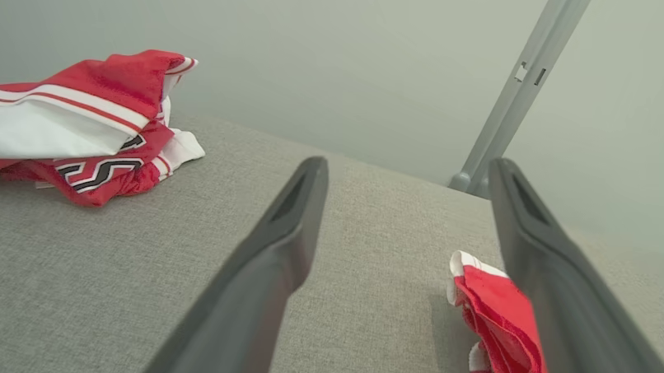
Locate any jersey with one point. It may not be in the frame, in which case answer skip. (x=33, y=121)
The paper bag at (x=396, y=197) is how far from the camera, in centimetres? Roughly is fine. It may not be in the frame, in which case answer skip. skip
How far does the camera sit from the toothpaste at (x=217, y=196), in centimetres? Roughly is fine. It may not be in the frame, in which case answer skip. skip
